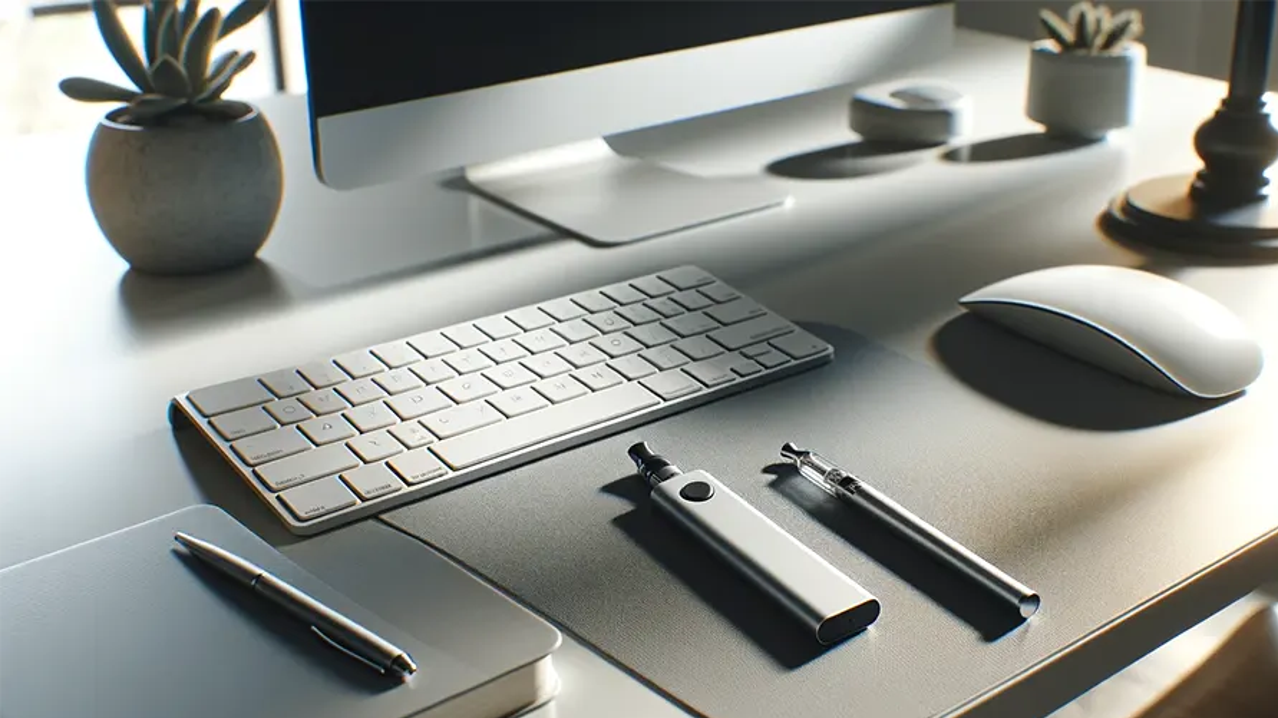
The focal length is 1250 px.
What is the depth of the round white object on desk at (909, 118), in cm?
114.0
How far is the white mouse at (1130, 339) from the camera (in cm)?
70.0
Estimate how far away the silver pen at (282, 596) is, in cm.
46.8
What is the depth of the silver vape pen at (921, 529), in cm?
55.2
